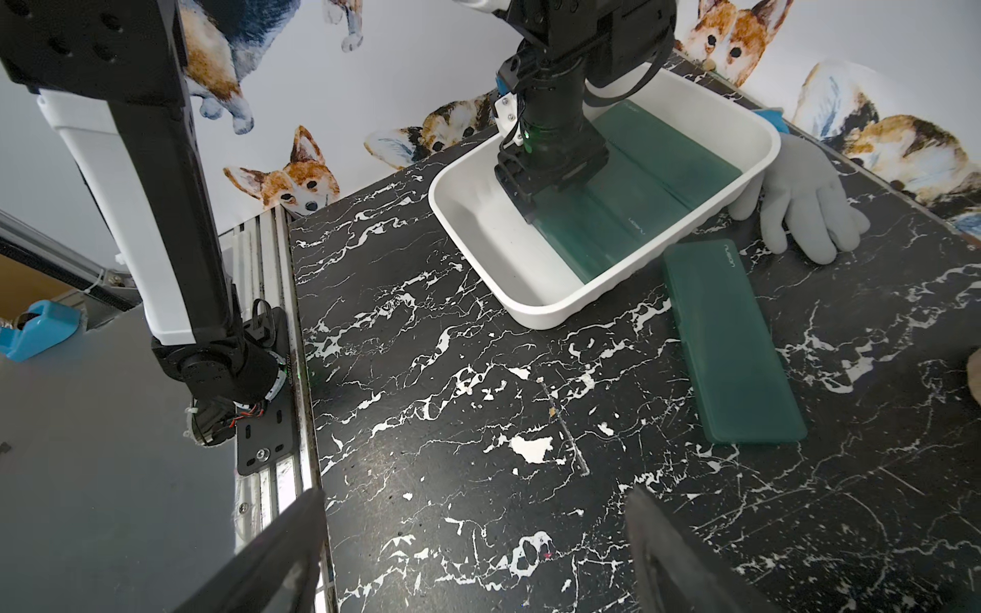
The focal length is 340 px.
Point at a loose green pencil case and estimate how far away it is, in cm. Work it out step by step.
Location: (732, 344)
Edge pixels: (686, 362), (769, 331)
Size in the image = √((769 − 686)² + (362 − 331)²) = 89 px
Physical size ≈ 7.9 cm
Depth = focal length × physical size ÷ size in the image = 340 × 7.9 ÷ 89 = 30.2 cm
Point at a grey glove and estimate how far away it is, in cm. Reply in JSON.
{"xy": [802, 207], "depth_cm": 37.2}
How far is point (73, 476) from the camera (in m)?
0.433
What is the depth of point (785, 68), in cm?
47.4
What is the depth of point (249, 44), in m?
0.433
